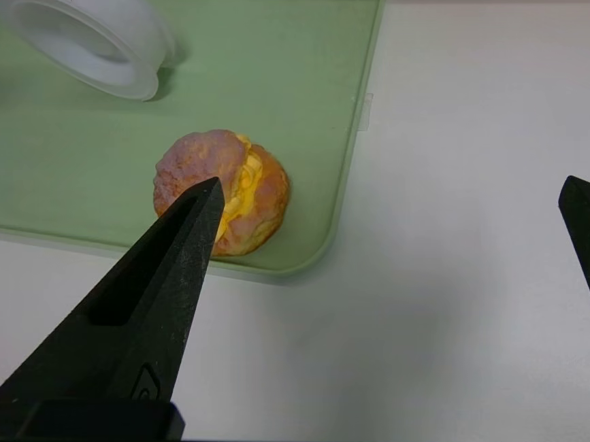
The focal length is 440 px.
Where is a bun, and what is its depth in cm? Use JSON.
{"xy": [214, 154], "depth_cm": 24.2}
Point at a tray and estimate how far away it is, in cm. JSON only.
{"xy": [38, 150], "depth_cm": 34.1}
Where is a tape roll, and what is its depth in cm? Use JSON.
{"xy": [71, 7], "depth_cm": 25.7}
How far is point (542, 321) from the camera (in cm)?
23.5
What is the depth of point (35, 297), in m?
0.29
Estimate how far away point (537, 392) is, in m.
0.22
